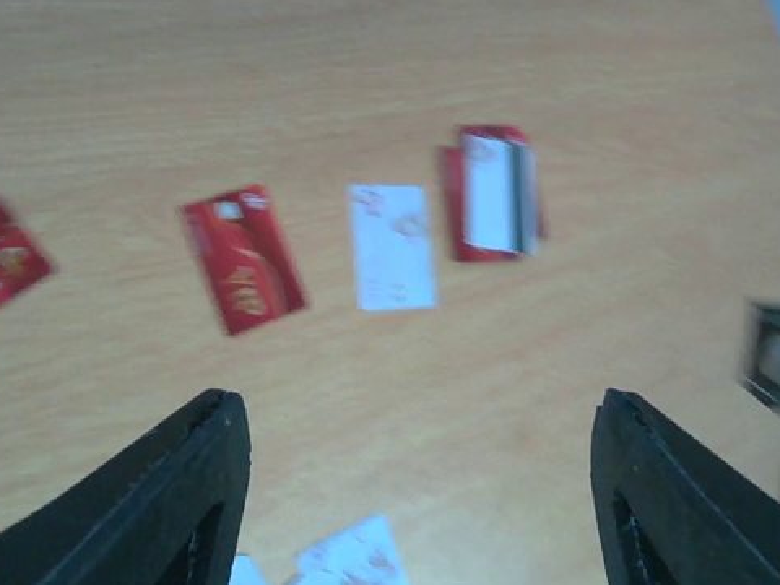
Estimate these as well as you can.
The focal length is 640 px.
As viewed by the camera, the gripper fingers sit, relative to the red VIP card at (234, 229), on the right.
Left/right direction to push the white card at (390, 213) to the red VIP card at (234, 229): left.
